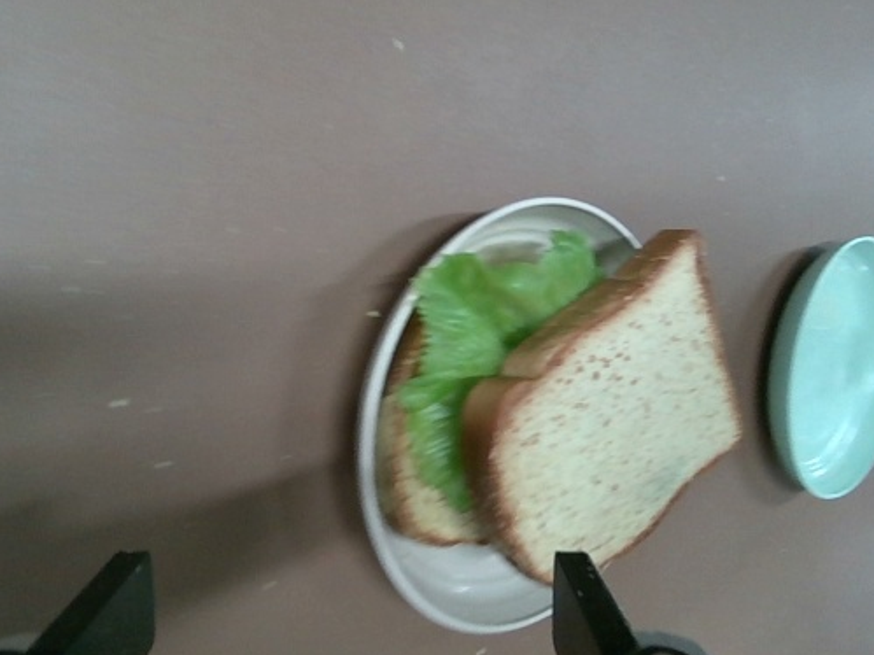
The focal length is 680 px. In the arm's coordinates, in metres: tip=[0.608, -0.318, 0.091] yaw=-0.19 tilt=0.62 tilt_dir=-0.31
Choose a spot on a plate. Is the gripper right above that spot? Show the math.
Plate: pixel (473, 585)
Spot straight below the gripper: (209, 447)
Gap right in the picture ~ 0.116 m
Gap up in the picture ~ -0.091 m
Picture right, in the arm's axes = (cos(yaw), sin(yaw)) = (cos(-0.19), sin(-0.19)) = (0.982, -0.189)
Picture up, in the arm's axes = (-sin(yaw), cos(yaw)) = (0.189, 0.982)
Move = gap right * picture right + gap up * picture up = 0.116 * (0.982, -0.189) + (-0.091) * (0.189, 0.982) = (0.097, -0.111) m
Goal = tip + move = (0.608, -0.318) + (0.097, -0.111) = (0.705, -0.429) m
Length of the move = sqrt(0.097**2 + (-0.111)**2) = 0.147 m
Lined up (within 0.02 m)? 0.147 >= 0.02, so no
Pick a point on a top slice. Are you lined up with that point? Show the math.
Top slice: pixel (612, 415)
Spot straight below the gripper: (209, 447)
Gap right in the picture ~ 0.148 m
Gap up in the picture ~ -0.002 m
Picture right, in the arm's axes = (cos(yaw), sin(yaw)) = (cos(-0.19), sin(-0.19)) = (0.982, -0.189)
Picture up, in the arm's axes = (-sin(yaw), cos(yaw)) = (0.189, 0.982)
Move = gap right * picture right + gap up * picture up = 0.148 * (0.982, -0.189) + (-0.002) * (0.189, 0.982) = (0.145, -0.030) m
Goal = tip + move = (0.608, -0.318) + (0.145, -0.030) = (0.753, -0.348) m
Length of the move = sqrt(0.145**2 + (-0.030)**2) = 0.148 m
Lined up (within 0.02 m)? 0.148 >= 0.02, so no
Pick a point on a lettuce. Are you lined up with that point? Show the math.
Lettuce: pixel (473, 338)
Spot straight below the gripper: (209, 447)
Gap right in the picture ~ 0.096 m
Gap up in the picture ~ 0.034 m
Picture right, in the arm's axes = (cos(yaw), sin(yaw)) = (cos(-0.19), sin(-0.19)) = (0.982, -0.189)
Picture up, in the arm's axes = (-sin(yaw), cos(yaw)) = (0.189, 0.982)
Move = gap right * picture right + gap up * picture up = 0.096 * (0.982, -0.189) + 0.034 * (0.189, 0.982) = (0.101, 0.015) m
Goal = tip + move = (0.608, -0.318) + (0.101, 0.015) = (0.709, -0.303) m
Length of the move = sqrt(0.101**2 + 0.015**2) = 0.102 m
Lined up (within 0.02 m)? 0.102 >= 0.02, so no
